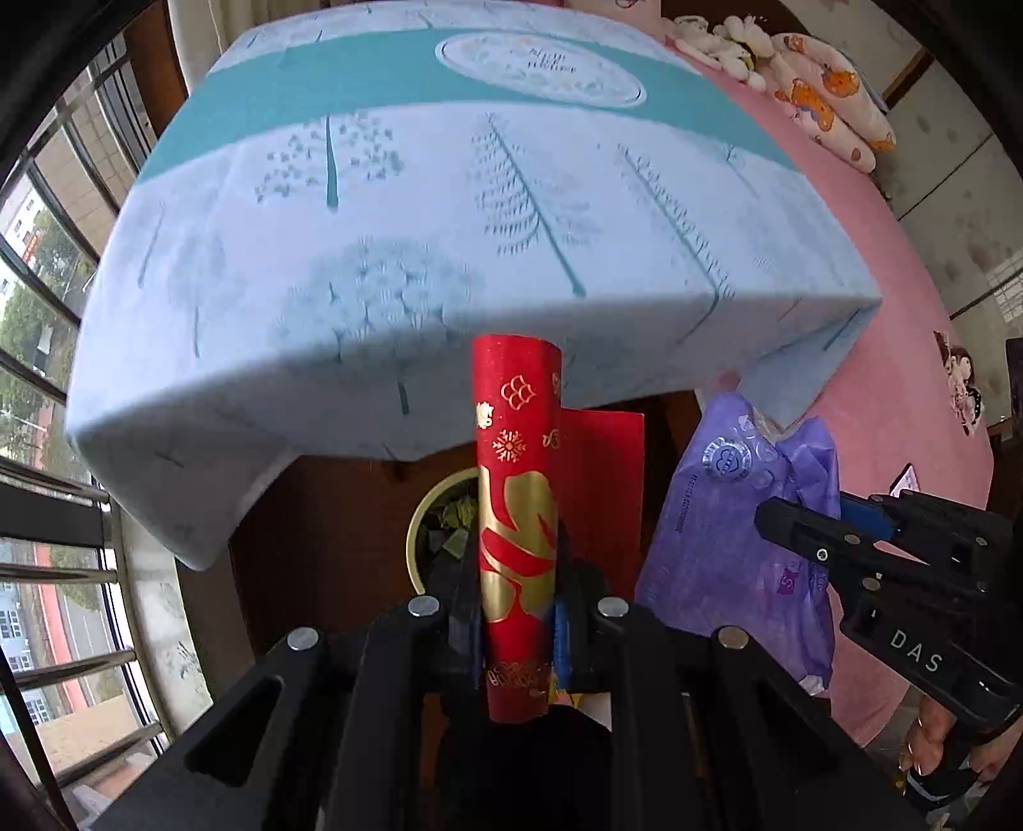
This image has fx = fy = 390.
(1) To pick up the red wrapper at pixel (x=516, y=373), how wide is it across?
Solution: 1.6cm
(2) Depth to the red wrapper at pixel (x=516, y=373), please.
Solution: 7.7cm
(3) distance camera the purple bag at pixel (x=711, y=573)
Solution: 12.9cm
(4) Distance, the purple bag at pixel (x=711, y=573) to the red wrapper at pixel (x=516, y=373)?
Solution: 11.2cm
